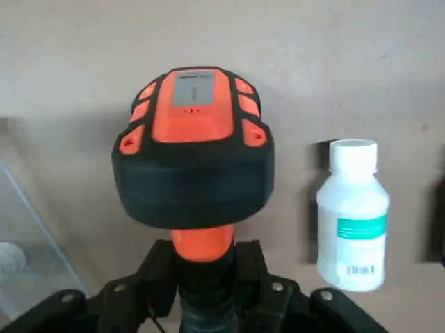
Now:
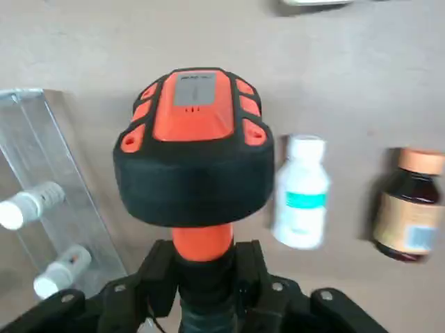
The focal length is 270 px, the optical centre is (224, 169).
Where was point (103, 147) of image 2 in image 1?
[72, 185]
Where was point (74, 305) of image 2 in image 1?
on the gripper
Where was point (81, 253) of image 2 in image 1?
hidden
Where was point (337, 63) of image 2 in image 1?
[377, 41]
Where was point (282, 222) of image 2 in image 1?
[330, 259]
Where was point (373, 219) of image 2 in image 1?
[433, 236]
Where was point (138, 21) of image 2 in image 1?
[104, 8]
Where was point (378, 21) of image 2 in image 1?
out of view
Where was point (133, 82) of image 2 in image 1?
[105, 92]
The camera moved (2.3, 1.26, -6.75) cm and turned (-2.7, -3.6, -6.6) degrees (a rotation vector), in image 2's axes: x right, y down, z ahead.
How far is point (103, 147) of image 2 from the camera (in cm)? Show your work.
In image 1: (72, 185)
Lens distortion: small
Without the rotation = (72, 185) rotated by (2.7, 3.6, 6.6) degrees = (94, 156)
Shift in x = 94 − 103 = -9 px, too small to triangulate
Estimated depth ≈ 27.9 cm
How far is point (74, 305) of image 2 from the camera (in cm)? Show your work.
In image 1: it moves with the camera, so can't triangulate
Estimated depth ≈ 9.0 cm
